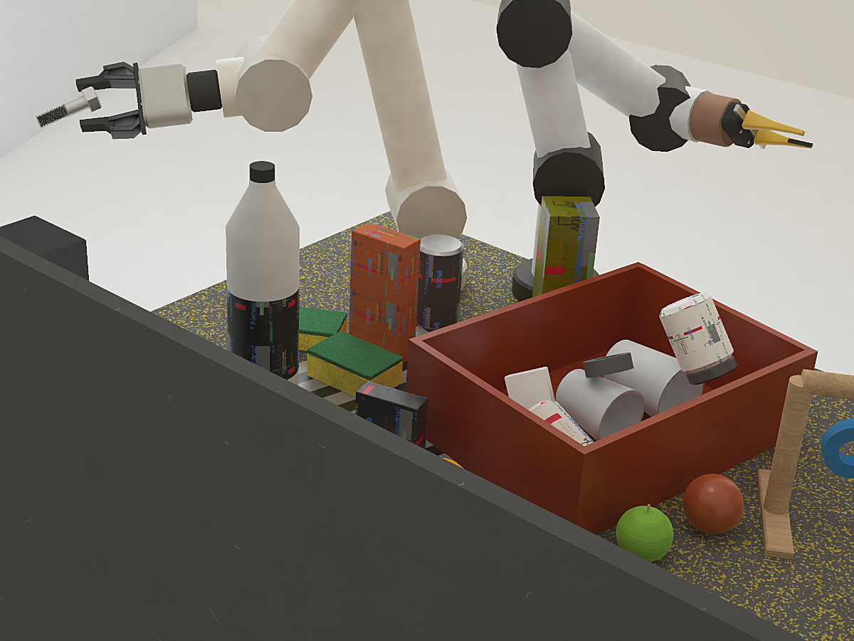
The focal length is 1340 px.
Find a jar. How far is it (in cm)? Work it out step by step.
Position in the image: (698, 338)
Edge pixels: (682, 299), (715, 378)
Apparent size = √((715 − 682)² + (378 − 299)²) = 86 px
Actual size ≈ 10.2 cm
Distance = focal length × actual size / apparent size = 1340 × 10.2 / 86 = 158.9 cm
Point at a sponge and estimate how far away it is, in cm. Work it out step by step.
Position in the image: (352, 363)
Edge pixels: (309, 347), (397, 385)
Apparent size = √((397 − 309)² + (385 − 347)²) = 96 px
Actual size ≈ 12.4 cm
Distance = focal length × actual size / apparent size = 1340 × 12.4 / 96 = 173.1 cm
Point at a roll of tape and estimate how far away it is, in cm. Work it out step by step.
Position in the image: (608, 365)
Edge pixels: (584, 369), (631, 360)
Apparent size = √((631 − 584)² + (369 − 360)²) = 48 px
Actual size ≈ 5.8 cm
Distance = focal length × actual size / apparent size = 1340 × 5.8 / 48 = 161.9 cm
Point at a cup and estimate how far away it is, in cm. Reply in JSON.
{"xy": [596, 402], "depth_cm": 161.0}
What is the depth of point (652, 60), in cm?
632.5
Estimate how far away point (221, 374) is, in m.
1.111
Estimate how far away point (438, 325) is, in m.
1.880
